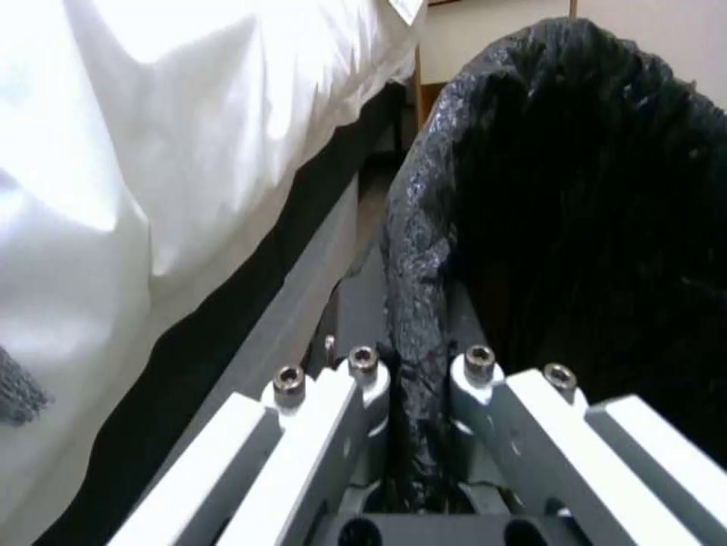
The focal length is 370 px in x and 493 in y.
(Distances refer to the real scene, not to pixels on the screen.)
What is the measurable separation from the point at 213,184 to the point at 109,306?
0.108 meters

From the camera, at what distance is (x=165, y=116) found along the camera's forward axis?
0.757 ft

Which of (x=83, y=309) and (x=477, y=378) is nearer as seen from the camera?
(x=477, y=378)

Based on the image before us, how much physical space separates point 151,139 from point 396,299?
0.193 metres

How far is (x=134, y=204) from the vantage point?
211 mm

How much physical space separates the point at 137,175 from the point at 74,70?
0.049 meters

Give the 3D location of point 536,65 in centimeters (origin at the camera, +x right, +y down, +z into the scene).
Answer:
(6.5, -5.8, 13.8)

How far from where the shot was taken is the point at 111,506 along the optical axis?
277 millimetres

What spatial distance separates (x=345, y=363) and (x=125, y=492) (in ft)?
0.955

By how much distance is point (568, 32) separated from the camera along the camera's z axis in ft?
0.462

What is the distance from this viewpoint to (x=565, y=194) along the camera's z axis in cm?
17.6

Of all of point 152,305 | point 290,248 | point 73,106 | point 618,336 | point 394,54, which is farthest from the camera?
point 394,54

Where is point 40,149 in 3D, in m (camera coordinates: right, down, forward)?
(-0.142, -0.040, 0.159)

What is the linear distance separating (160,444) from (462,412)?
31.8 cm

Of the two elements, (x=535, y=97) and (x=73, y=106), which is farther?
(x=73, y=106)

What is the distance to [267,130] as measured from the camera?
1.104ft

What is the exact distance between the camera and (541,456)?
71mm

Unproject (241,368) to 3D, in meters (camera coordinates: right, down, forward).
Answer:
(-0.139, 0.083, 0.418)

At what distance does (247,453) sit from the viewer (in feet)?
0.246

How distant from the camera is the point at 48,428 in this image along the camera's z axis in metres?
0.172

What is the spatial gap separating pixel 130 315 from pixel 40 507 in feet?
0.286

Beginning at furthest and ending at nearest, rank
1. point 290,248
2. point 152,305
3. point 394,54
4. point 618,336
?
point 394,54 → point 290,248 → point 152,305 → point 618,336
